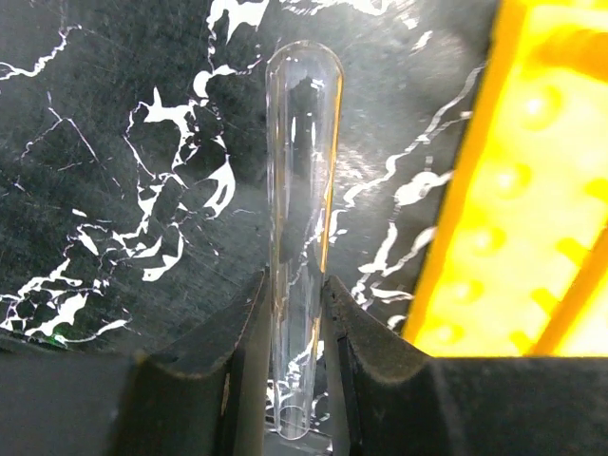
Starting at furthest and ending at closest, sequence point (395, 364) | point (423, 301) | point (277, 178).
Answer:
1. point (423, 301)
2. point (277, 178)
3. point (395, 364)

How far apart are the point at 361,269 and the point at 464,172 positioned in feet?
0.230

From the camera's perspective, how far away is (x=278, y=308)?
0.137 meters

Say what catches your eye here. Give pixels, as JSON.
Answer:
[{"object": "clear glass tube", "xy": [301, 170]}]

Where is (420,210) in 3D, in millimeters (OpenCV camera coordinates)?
(56, -8, 197)

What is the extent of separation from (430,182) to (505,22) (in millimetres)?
69

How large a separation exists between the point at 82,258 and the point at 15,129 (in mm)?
65

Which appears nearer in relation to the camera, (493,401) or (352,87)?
(493,401)

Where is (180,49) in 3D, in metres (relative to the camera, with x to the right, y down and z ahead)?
(-0.045, -0.065, 0.150)

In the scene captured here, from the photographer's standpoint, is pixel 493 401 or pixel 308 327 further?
pixel 308 327

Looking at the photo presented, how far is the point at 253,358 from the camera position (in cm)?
7.6

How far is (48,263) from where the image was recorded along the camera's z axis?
19.6 cm

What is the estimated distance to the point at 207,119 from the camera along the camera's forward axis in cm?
16.4

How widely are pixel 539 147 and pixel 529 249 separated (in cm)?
5.4

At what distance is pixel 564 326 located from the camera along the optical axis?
0.117 metres

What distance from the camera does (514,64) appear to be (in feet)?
0.485

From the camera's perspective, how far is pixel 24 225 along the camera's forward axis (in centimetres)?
18.4

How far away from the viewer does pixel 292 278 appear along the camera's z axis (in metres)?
0.129
